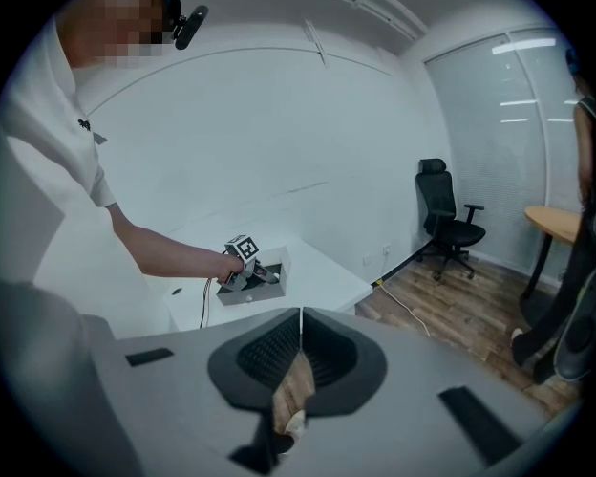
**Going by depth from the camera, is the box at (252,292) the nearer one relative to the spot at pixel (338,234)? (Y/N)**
Y.

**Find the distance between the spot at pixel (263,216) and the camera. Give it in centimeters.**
78.5 centimeters.

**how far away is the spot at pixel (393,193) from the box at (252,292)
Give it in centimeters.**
128.3 centimeters.

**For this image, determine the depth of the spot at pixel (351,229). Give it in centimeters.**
99.6 centimeters.

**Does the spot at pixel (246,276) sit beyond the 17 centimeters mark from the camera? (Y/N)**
Y.

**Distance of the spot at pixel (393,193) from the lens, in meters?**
1.069 meters.

